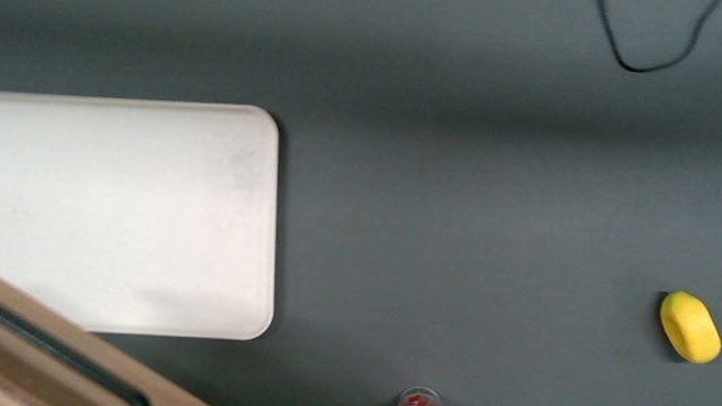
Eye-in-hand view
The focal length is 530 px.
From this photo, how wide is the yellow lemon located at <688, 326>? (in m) 0.049 metres or so.
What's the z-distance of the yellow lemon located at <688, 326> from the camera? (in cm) Looks like 56.8 centimetres.
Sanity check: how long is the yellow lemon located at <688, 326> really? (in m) I'd put the yellow lemon located at <688, 326> at 0.084 metres.
